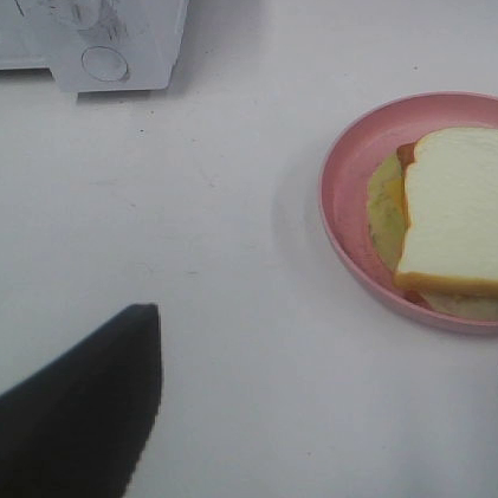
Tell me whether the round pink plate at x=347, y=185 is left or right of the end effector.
right
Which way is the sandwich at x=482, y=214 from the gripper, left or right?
Right, no doubt.
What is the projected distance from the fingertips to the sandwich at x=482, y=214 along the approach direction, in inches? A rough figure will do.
10 in from the fingertips.
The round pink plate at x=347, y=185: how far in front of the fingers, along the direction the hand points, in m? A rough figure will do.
The round pink plate at x=347, y=185: 0.32 m.
